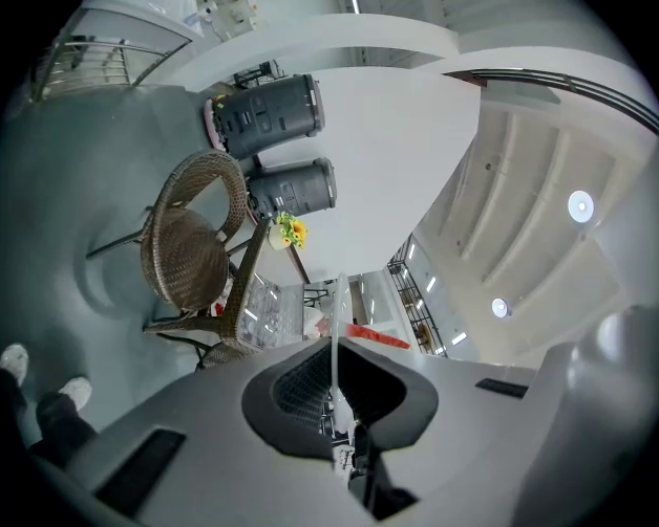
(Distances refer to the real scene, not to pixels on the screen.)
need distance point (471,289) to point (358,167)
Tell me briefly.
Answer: ~19.9 feet
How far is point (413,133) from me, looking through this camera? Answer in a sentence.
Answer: I'd estimate 5.5 feet.
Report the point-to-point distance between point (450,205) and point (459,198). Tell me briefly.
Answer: About 1.6 feet.
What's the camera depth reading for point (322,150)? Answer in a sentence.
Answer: It's 6.1 feet away.
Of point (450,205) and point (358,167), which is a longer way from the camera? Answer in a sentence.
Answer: Point (450,205) is deeper.
